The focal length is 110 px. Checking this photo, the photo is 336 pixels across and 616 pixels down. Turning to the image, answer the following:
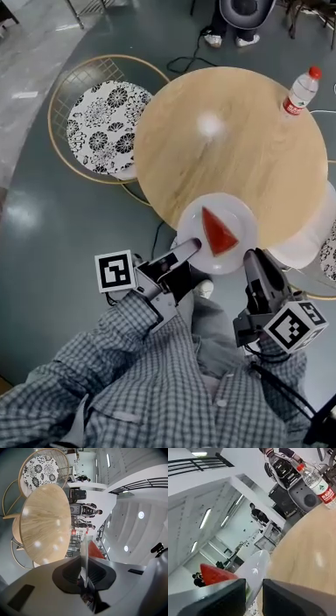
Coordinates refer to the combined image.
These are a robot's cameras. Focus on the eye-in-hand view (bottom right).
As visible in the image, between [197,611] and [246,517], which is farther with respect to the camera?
[246,517]

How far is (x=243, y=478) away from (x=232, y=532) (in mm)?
2812

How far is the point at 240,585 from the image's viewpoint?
0.324 ft

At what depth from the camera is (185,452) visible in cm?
306.0

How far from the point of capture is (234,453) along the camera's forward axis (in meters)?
3.57

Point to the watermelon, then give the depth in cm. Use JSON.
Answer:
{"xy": [214, 574], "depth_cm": 14.3}

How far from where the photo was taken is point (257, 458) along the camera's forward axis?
10.867 feet

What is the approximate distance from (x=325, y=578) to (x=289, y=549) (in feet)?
0.85

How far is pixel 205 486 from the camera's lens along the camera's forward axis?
2.63 metres

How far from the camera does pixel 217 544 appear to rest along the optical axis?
591.8 cm

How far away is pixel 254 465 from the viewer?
139.10 inches

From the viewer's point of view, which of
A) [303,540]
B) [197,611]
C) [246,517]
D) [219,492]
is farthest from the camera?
[246,517]

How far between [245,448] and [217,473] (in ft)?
4.48

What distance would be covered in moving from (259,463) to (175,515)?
9.942ft

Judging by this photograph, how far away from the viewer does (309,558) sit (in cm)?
33.5

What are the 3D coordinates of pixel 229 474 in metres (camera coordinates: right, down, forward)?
(-0.719, -1.817, 3.354)

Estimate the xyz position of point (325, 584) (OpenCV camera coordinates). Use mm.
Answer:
(166, 122, 222)

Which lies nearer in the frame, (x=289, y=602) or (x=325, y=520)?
(x=289, y=602)

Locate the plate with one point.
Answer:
(256,566)
